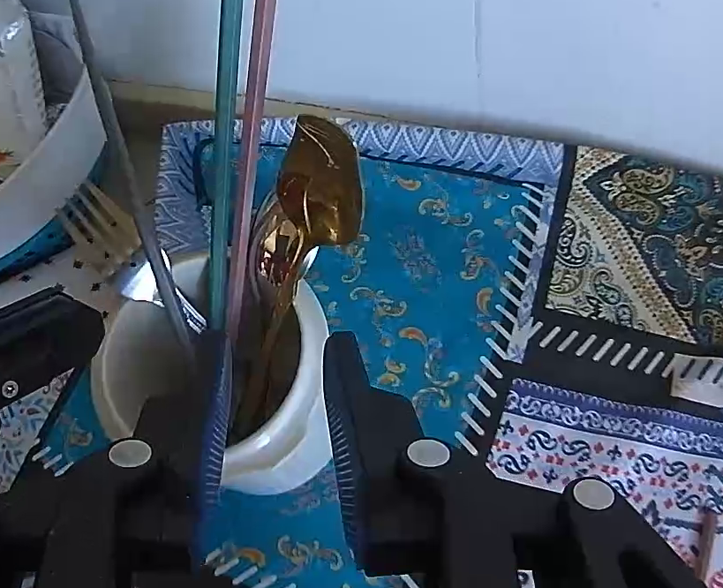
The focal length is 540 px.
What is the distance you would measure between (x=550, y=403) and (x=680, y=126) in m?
0.147

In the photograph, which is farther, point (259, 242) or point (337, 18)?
point (337, 18)

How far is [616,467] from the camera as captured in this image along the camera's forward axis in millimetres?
236

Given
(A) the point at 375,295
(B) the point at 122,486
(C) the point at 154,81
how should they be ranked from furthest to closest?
(C) the point at 154,81 > (A) the point at 375,295 > (B) the point at 122,486

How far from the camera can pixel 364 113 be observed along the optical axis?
297 mm

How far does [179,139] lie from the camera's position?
30.5 centimetres

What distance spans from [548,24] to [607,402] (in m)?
0.179

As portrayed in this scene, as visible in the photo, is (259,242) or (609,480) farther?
(609,480)

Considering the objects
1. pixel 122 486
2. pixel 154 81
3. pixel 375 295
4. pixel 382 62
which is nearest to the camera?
pixel 122 486

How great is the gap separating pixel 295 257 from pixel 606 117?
168mm

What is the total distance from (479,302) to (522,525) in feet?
0.713

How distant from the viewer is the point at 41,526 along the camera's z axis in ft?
0.211

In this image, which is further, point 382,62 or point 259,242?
point 382,62

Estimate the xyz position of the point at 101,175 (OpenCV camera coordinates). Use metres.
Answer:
(-0.170, -0.076, 0.322)

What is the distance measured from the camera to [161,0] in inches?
10.40

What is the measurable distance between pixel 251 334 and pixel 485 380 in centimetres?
12.5

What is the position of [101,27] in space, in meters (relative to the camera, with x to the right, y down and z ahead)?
(-0.169, -0.175, 0.299)

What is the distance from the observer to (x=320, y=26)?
0.250 meters

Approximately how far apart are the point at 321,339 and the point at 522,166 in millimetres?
143

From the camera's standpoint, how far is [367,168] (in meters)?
0.312

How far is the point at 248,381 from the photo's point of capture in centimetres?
20.0

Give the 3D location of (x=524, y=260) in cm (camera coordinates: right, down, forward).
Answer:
(9.1, -1.7, 29.3)

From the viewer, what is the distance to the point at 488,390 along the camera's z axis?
0.265 meters
